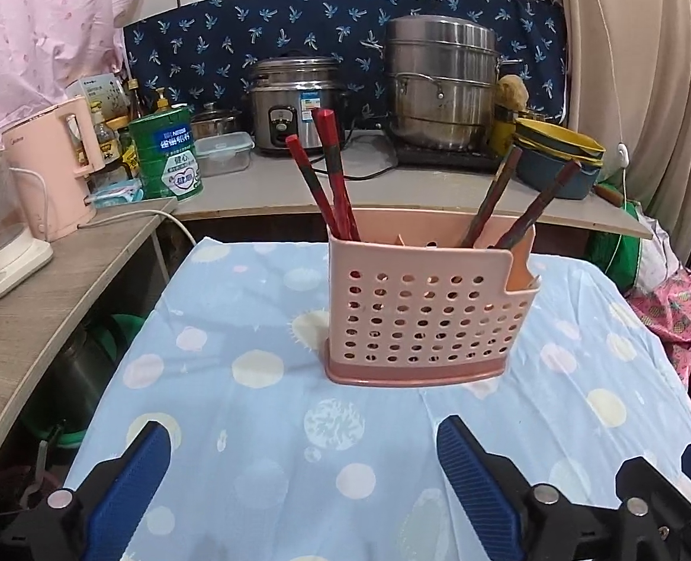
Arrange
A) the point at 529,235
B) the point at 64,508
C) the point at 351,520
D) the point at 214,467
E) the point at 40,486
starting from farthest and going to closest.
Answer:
the point at 40,486, the point at 529,235, the point at 214,467, the point at 351,520, the point at 64,508

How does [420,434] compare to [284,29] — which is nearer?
[420,434]

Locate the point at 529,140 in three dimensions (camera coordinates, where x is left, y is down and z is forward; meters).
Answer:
(-0.419, -0.321, 0.706)

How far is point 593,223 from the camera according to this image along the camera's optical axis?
2.096 feet

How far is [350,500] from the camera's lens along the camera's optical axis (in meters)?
0.23

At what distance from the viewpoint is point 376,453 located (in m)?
0.27

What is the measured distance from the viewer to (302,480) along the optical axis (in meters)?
0.24

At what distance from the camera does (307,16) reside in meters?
0.89

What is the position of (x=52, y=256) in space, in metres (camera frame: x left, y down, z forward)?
(0.479, -0.054, 0.460)

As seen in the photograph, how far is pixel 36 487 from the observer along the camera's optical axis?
35.8cm

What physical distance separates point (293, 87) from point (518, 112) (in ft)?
1.96

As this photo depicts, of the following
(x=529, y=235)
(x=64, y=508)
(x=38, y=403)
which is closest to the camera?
(x=64, y=508)

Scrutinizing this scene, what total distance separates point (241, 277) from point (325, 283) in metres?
0.11

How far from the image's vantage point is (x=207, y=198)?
2.227 feet

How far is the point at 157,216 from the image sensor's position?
0.56 m

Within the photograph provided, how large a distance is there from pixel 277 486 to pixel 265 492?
1.0 centimetres

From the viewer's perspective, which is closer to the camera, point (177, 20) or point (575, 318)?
point (575, 318)

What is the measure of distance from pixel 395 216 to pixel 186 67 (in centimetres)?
109.1

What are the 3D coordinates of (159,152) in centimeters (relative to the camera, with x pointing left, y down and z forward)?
(34.5, -25.4, 60.3)

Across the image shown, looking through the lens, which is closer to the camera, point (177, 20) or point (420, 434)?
point (420, 434)

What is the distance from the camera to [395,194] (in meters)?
0.67

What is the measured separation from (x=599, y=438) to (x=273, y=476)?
0.31m

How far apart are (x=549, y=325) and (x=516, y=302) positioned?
0.16 meters
